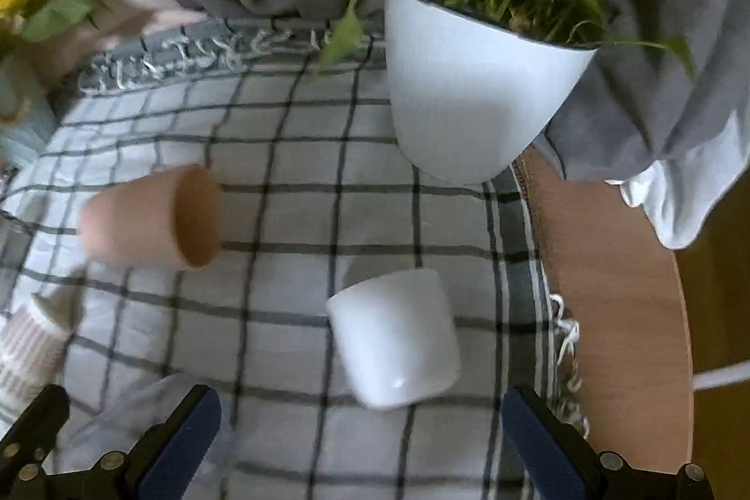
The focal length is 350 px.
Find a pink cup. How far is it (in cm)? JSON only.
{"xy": [147, 225], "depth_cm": 18.9}
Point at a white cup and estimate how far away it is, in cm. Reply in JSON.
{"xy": [395, 338], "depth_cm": 17.1}
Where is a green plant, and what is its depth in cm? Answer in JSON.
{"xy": [474, 87], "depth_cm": 16.6}
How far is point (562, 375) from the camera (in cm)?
22.1
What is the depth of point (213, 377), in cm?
22.2
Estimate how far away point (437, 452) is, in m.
0.207
